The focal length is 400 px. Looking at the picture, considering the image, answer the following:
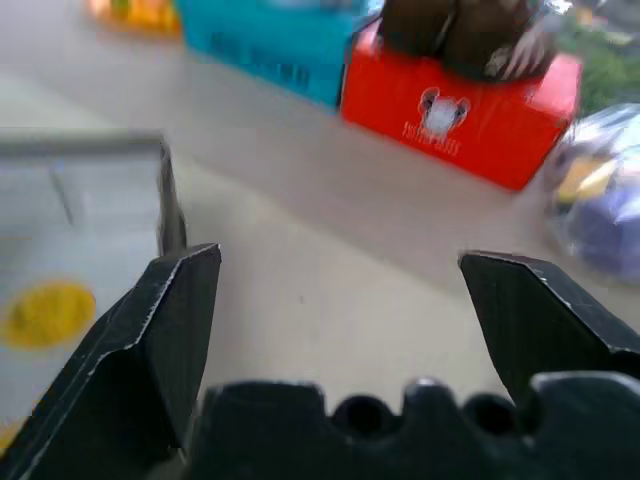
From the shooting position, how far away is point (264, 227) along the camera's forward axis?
25.4 centimetres

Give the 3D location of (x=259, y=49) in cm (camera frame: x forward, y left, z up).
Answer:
(36.5, 5.2, 17.7)

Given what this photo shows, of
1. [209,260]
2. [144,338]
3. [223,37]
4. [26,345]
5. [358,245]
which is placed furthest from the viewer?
[223,37]

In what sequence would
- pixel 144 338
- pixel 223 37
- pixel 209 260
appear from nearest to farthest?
pixel 144 338 → pixel 209 260 → pixel 223 37

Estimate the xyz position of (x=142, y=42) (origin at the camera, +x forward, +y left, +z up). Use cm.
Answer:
(41.1, 18.2, 20.8)

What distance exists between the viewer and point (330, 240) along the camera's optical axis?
25.6 cm

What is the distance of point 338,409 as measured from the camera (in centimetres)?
6.3

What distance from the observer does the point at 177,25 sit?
0.418 meters

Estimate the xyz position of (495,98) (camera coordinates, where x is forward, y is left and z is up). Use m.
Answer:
(0.275, -0.127, 0.099)

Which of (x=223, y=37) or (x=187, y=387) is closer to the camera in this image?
(x=187, y=387)

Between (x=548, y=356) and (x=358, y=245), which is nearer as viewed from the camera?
(x=548, y=356)

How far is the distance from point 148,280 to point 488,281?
72 millimetres

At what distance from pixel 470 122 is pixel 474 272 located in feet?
0.765

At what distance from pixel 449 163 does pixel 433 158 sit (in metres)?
0.014

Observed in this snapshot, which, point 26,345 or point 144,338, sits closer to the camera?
point 144,338

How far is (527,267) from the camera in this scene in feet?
0.246

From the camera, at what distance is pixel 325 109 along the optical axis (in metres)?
0.376

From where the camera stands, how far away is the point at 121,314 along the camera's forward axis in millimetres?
63

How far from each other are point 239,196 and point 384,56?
15.5 centimetres

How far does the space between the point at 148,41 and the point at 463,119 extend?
1.091 feet

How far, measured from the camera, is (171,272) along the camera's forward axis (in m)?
0.072

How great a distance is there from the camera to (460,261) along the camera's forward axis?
0.343 feet

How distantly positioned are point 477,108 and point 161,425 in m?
0.292
